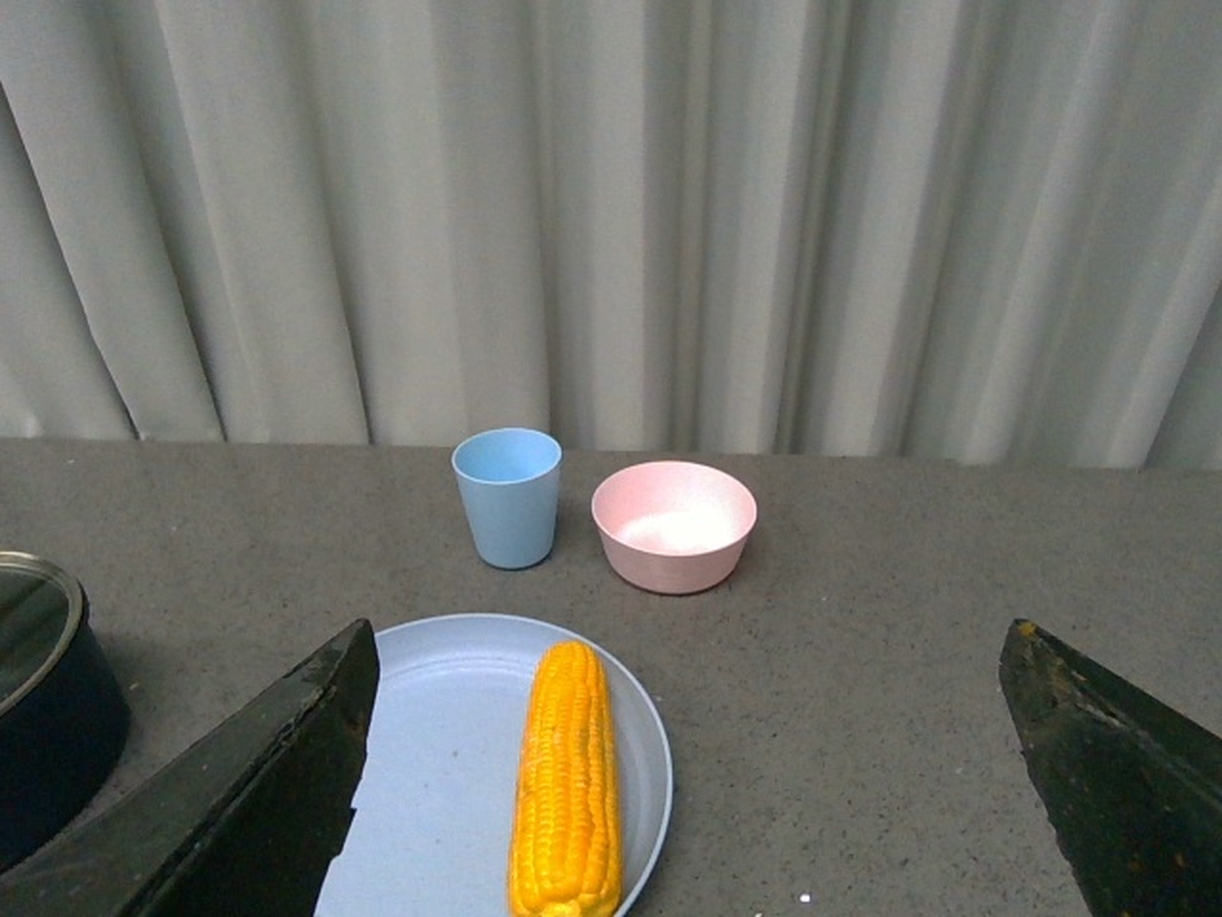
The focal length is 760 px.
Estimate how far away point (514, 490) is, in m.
0.51
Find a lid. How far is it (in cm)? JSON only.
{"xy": [41, 597], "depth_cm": 42.4}
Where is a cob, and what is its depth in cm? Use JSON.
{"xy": [566, 870], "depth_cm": 30.5}
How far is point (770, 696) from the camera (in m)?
0.45
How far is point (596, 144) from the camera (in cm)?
58.4
